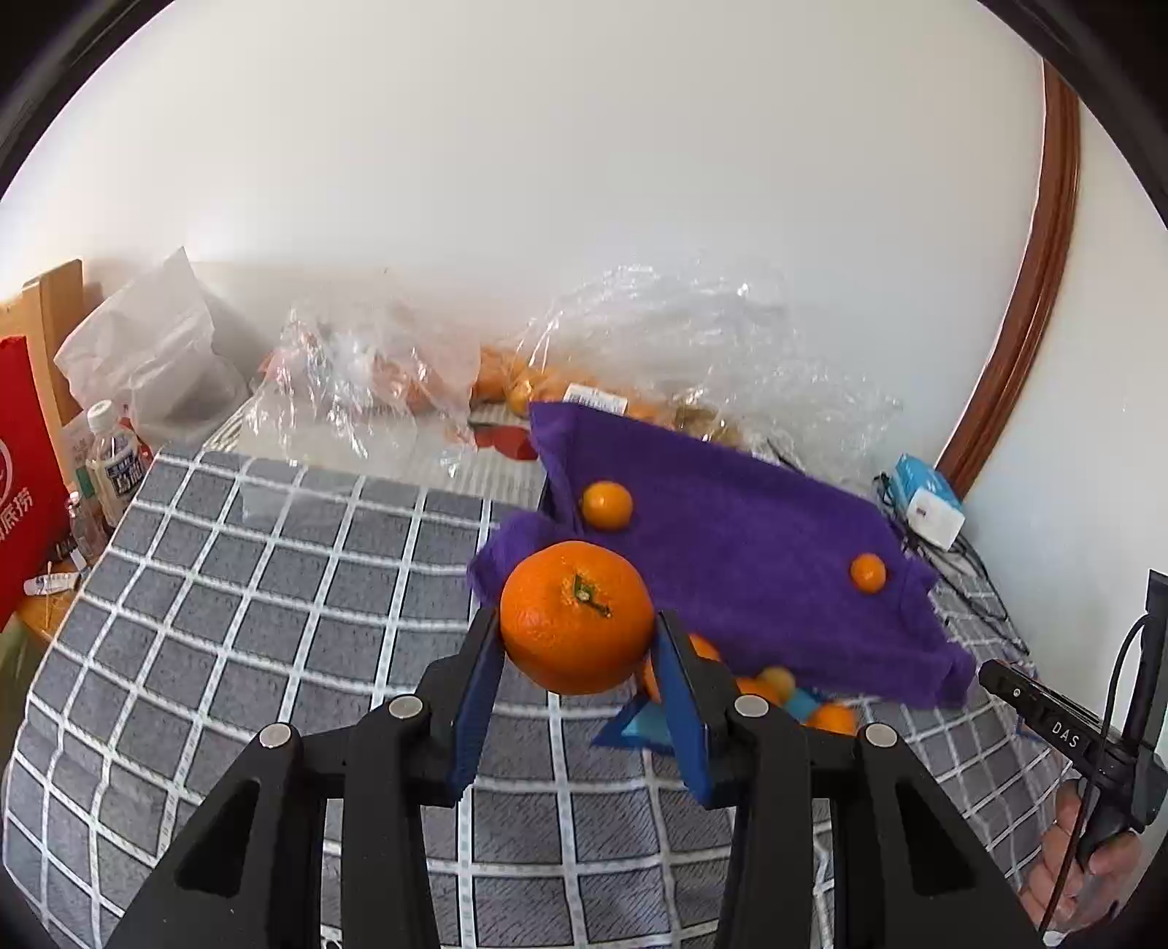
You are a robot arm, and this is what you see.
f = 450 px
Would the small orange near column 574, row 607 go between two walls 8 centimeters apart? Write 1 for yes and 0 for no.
1
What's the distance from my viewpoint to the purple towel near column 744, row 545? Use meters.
About 0.328 meters.
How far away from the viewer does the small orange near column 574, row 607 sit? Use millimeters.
About 104 millimeters.
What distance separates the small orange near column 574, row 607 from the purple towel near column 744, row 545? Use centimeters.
About 25.9 centimeters.
